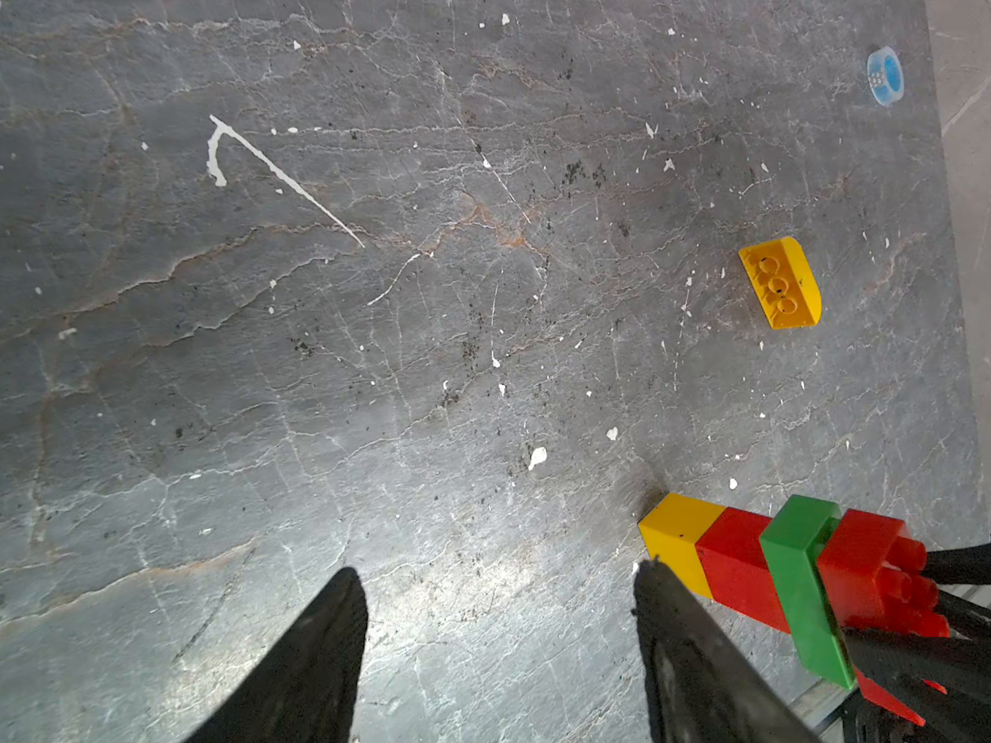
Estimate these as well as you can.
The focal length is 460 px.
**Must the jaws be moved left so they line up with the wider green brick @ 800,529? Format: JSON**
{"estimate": false}

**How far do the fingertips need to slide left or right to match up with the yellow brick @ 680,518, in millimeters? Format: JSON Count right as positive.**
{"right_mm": 98}

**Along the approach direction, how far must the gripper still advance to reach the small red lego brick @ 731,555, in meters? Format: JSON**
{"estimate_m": 0.088}

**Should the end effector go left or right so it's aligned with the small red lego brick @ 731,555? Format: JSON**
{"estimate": "right"}

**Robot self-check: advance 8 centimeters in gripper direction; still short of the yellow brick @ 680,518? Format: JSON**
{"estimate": true}

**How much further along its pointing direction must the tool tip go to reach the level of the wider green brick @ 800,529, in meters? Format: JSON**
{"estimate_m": 0.074}

